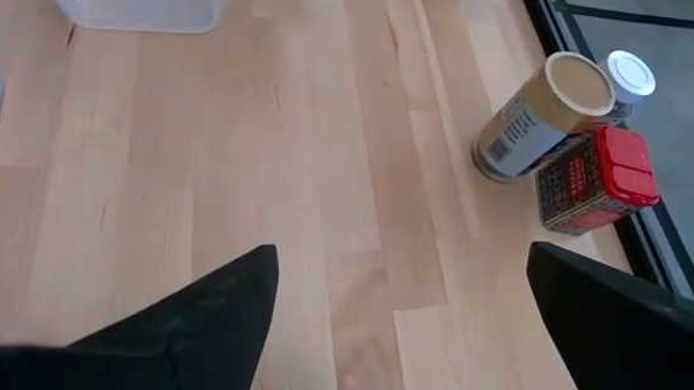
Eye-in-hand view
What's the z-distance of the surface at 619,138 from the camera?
31.5cm.
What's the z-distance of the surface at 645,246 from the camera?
35.9cm.
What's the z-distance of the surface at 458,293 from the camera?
31.8cm.
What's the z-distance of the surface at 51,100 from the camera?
31.1cm.
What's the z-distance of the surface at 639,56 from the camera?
199.2cm.
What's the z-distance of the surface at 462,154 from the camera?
37.7cm.
